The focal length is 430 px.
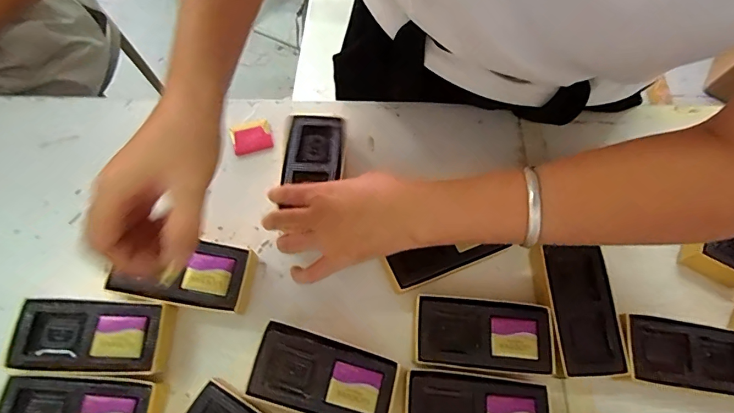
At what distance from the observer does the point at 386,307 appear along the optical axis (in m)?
0.396

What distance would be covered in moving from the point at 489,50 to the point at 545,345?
0.805 feet

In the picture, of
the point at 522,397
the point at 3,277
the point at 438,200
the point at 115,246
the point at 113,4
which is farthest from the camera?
the point at 113,4

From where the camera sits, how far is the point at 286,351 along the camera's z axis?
0.350 m

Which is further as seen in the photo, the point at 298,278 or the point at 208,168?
the point at 298,278

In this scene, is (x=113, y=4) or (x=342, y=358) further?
(x=113, y=4)

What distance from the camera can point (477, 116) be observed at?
470 millimetres

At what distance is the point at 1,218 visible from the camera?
1.315 ft

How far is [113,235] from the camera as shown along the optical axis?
0.243m

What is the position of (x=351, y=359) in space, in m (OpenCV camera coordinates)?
(-0.013, 0.124, 0.351)

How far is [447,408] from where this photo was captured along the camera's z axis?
345 mm

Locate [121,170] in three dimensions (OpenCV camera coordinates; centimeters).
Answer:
(-13.8, -2.0, 24.0)

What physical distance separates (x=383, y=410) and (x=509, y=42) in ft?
0.949

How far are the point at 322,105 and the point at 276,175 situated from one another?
95 millimetres

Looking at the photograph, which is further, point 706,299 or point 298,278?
point 706,299

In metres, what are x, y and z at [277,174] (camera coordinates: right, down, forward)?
(-0.092, -0.033, 0.438)

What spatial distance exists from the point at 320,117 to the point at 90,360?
0.284m

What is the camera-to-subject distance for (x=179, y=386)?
14.25 inches

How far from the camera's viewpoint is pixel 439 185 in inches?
12.32

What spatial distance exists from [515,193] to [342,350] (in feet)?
0.611

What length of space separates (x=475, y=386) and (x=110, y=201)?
295mm

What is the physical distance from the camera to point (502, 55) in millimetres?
319

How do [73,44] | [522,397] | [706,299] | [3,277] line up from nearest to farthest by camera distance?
[522,397], [3,277], [706,299], [73,44]
